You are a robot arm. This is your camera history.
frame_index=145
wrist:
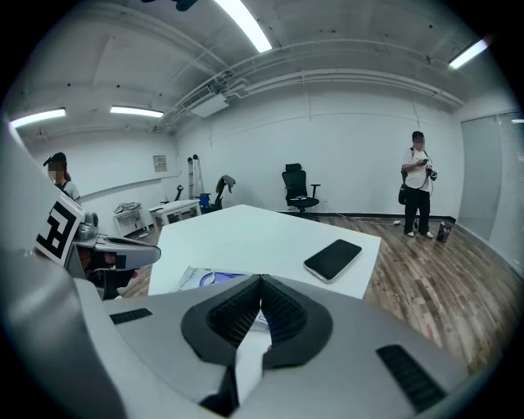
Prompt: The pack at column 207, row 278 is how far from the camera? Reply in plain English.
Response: 0.7 ft from the camera.

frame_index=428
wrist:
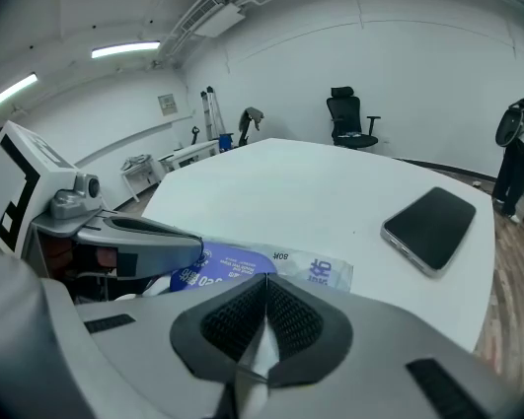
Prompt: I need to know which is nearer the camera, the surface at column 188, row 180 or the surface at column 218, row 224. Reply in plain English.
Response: It's the surface at column 218, row 224.

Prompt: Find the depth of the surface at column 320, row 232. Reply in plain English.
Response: 0.6 ft or so.

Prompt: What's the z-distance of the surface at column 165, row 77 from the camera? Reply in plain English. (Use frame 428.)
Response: 8.3 ft or so.

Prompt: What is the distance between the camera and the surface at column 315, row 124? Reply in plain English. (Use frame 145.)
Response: The surface at column 315, row 124 sits about 6.6 ft away.

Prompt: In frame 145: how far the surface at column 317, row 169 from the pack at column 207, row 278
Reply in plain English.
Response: Best guess: 8.6 ft.

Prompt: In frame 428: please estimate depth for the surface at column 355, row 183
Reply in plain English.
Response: I'd estimate 0.8 ft.

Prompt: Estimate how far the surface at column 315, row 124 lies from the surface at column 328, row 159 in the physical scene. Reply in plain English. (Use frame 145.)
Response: Around 2.5 ft, point to point.

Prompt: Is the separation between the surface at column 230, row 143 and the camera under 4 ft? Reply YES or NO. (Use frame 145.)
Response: NO.

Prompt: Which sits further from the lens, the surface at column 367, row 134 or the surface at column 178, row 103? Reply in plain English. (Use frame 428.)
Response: The surface at column 178, row 103 is deeper.

